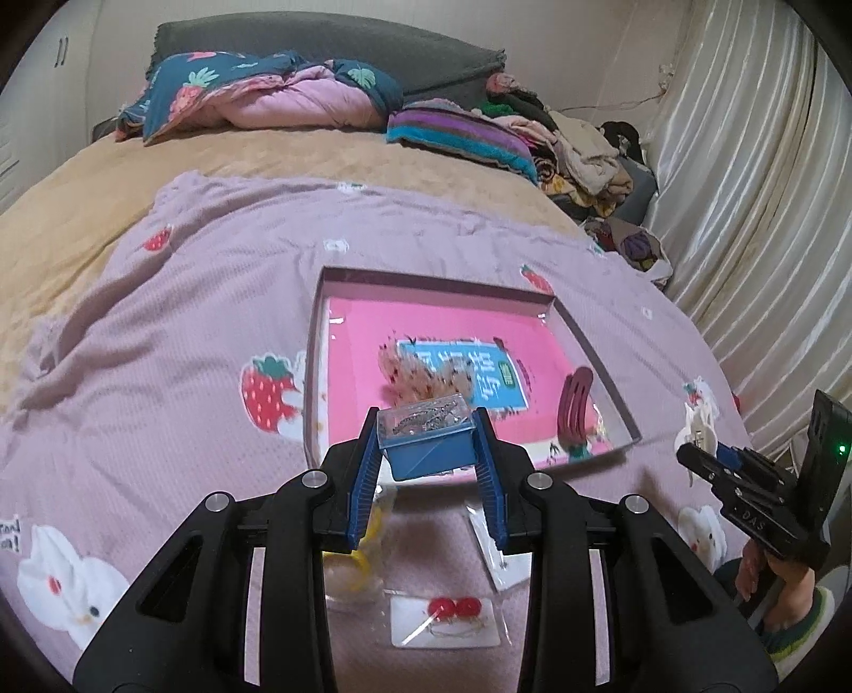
Quick one: is the small blue box @ (424, 438) under 0.6 inches wide? Reply YES or NO. Answer: NO
Which has the larger distance to the camera, the small blue box @ (424, 438) or the white card @ (510, 571)? Answer: white card
Let me know the depth of the shallow pink-lined tray @ (525, 330). Answer in inches. Answer: 15.9
